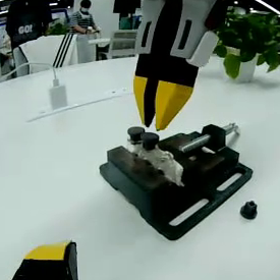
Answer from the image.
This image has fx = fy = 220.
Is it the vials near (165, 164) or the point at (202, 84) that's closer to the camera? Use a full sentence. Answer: The nearer to the camera, of the vials near (165, 164) and the point at (202, 84), is the vials near (165, 164).
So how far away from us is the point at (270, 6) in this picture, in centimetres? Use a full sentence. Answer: From the lens, the point at (270, 6) is about 404.1 cm away.
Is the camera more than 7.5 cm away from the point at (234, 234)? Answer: yes
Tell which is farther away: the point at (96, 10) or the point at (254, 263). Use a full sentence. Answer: Ranking the point at (96, 10) and the point at (254, 263) by depth, the farther comes out as the point at (96, 10).
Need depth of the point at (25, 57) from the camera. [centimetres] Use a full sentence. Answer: From where the picture was taken, the point at (25, 57) is about 91.7 cm away.
